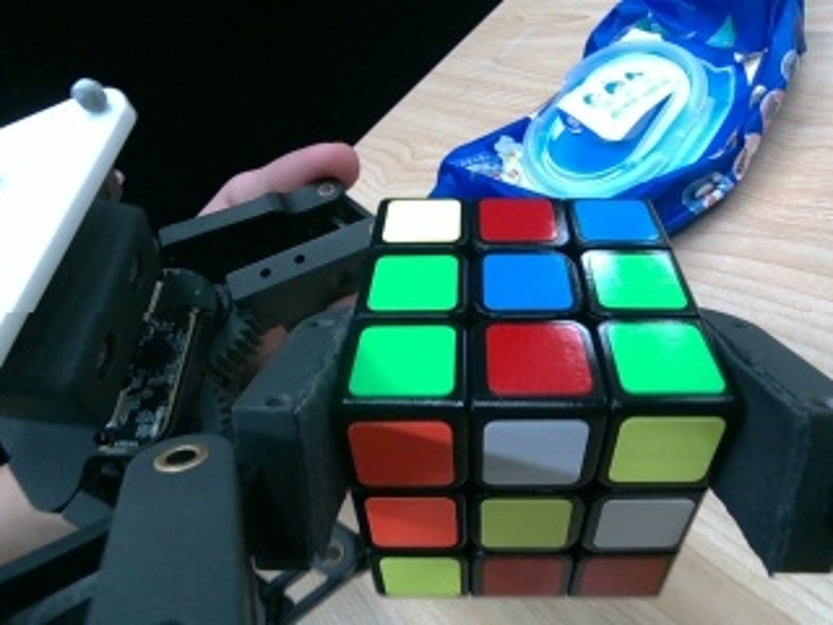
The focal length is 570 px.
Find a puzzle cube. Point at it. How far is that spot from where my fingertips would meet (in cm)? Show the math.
Where the fingertips would meet: at (519, 345), depth ≈ 11.2 cm
Puzzle cube: at (537, 391), depth ≈ 7.9 cm
Forward = object depth - fingertip depth = 7.9 - 11.2 = -3.3 cm
Right of the fingertips ≈ 0.0 cm
Down from the fingertips ≈ 0.5 cm
Total distance = √(forward² + right² + down²) = √((-3.3)² + 0.0² + 0.5²) = 3.3 cm
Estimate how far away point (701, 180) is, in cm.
23.1
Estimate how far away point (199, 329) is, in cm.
14.5
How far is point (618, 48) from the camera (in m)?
0.297
